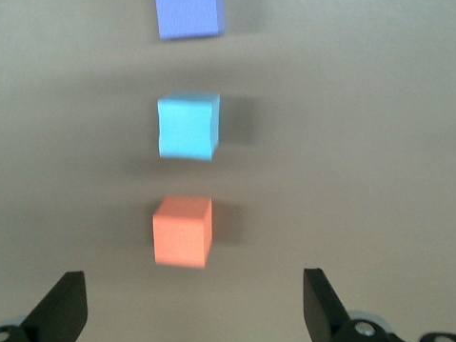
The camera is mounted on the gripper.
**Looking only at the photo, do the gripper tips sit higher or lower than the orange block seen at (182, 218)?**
In the photo, the gripper tips appear lower than the orange block seen at (182, 218).

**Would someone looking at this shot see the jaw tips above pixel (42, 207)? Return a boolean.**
False.

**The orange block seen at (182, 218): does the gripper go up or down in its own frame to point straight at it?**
Move the gripper down.

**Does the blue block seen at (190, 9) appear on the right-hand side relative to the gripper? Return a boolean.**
False

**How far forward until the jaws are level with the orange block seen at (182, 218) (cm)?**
27.2cm ahead.

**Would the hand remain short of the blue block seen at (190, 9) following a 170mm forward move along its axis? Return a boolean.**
True

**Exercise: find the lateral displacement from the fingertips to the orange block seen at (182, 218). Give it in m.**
0.031m left, roughly.

